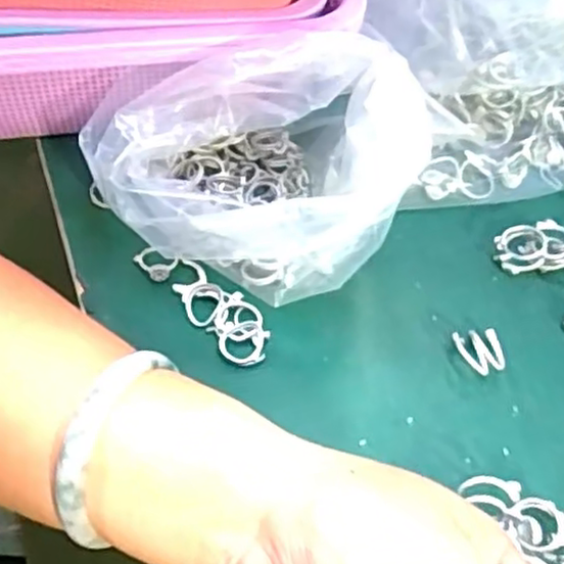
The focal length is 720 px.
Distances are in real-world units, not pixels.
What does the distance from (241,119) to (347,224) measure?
0.09m

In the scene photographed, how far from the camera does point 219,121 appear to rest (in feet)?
1.20

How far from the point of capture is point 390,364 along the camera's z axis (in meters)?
0.37

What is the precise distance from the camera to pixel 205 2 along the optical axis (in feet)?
1.20

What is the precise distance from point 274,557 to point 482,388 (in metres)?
0.18

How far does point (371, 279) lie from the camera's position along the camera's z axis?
40.1 cm

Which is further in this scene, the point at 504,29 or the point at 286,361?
the point at 504,29

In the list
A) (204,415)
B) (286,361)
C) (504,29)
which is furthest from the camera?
(504,29)

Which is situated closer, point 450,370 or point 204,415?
point 204,415

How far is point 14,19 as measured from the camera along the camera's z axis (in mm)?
350

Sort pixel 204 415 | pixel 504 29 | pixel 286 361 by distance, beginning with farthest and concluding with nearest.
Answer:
pixel 504 29
pixel 286 361
pixel 204 415

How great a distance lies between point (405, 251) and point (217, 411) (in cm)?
20.2

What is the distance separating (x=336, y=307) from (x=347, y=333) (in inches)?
0.70

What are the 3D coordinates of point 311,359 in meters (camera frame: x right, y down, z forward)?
(0.014, 0.037, 0.361)

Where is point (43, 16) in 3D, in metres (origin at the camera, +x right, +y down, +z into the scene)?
(-0.123, -0.136, 0.354)

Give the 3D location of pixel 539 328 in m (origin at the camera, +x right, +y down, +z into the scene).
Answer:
(0.134, 0.023, 0.388)

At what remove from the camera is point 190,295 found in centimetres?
37.1

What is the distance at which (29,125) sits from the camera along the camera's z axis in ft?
1.33

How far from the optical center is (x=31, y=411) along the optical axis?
244mm

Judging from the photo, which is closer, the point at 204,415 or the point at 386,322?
the point at 204,415

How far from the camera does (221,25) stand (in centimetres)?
36.3

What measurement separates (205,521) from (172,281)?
6.79 inches

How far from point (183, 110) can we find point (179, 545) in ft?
0.71
